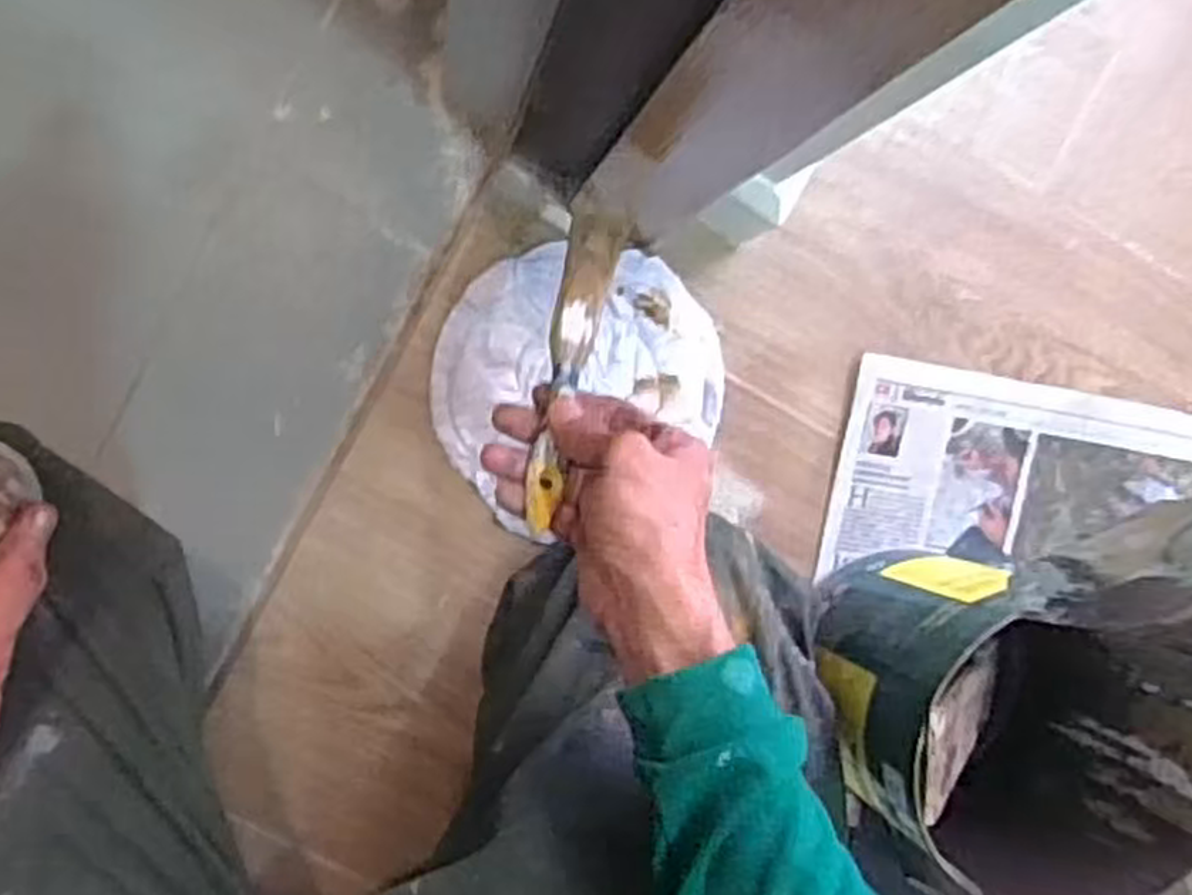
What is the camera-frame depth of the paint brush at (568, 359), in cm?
52.8
